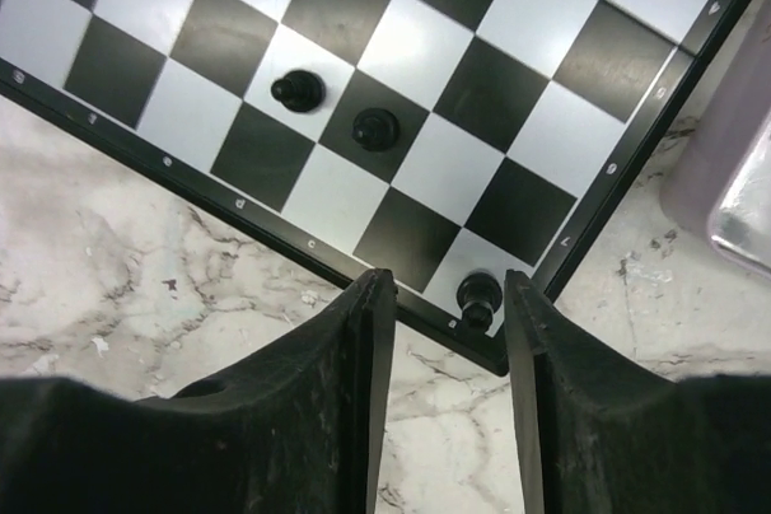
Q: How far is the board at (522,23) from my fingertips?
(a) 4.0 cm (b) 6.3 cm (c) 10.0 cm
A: c
